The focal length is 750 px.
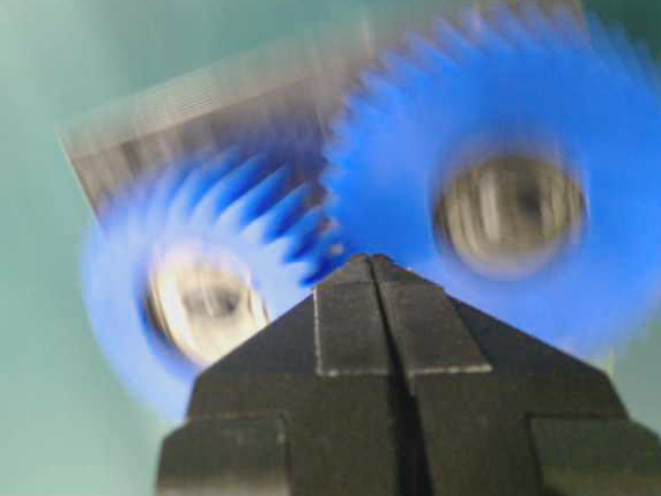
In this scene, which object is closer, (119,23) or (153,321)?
(153,321)

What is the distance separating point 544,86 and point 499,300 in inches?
1.92

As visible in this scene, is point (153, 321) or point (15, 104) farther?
point (15, 104)

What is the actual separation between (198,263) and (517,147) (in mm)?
74

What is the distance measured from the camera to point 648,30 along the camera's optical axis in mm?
199

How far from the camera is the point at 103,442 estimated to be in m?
0.275

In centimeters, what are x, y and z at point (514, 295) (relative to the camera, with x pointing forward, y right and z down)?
(17.0, 4.2, 1.1)

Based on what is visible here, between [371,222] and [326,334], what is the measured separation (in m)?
0.067

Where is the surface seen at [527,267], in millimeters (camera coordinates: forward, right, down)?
(168, 44, 4)

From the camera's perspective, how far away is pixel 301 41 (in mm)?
215

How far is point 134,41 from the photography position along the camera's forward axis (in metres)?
0.224

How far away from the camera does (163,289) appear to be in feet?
0.566

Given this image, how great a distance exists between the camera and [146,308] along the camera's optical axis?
174 millimetres

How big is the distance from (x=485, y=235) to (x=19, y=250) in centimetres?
16.5

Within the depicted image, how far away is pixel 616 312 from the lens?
168 mm

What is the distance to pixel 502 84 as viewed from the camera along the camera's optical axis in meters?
0.157

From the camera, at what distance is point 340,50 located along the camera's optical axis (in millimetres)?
202

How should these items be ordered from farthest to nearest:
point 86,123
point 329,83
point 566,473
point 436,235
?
point 86,123, point 329,83, point 436,235, point 566,473

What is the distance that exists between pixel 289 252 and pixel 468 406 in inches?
3.25

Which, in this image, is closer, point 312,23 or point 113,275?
point 113,275

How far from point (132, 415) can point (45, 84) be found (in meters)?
0.118

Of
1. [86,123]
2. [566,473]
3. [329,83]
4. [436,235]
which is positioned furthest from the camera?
[86,123]

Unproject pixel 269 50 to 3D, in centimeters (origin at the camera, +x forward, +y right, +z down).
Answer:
(21.6, -1.7, -5.7)
